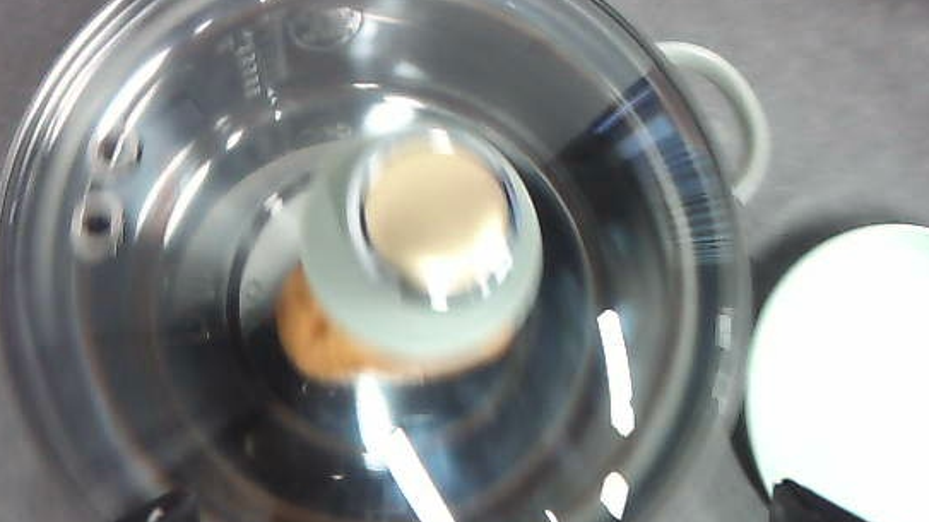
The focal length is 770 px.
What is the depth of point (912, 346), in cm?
45.4
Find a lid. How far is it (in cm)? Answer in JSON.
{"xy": [368, 262], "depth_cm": 20.1}
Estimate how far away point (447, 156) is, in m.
0.21
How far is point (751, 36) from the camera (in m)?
0.47
